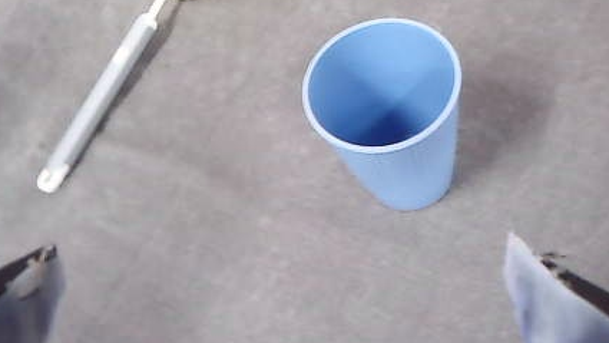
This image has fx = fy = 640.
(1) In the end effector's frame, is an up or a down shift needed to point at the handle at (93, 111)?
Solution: Down.
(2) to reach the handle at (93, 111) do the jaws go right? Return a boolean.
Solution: false
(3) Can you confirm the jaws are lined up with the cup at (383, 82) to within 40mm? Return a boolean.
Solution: false
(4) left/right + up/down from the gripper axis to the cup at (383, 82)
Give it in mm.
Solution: 57mm to the right and 37mm down.
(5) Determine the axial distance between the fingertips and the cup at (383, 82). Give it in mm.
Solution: About 262mm.
